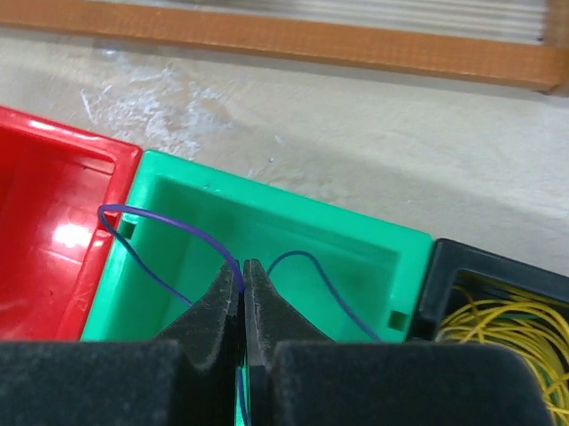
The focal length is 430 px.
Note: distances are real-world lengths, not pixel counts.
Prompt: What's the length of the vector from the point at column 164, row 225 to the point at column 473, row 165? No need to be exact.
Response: 17cm

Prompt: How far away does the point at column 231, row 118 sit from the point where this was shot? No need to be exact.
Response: 25cm

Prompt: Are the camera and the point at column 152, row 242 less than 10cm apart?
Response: no

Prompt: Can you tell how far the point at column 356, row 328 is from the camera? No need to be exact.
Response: 23cm

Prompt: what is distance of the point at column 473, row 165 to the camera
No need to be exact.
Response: 25cm

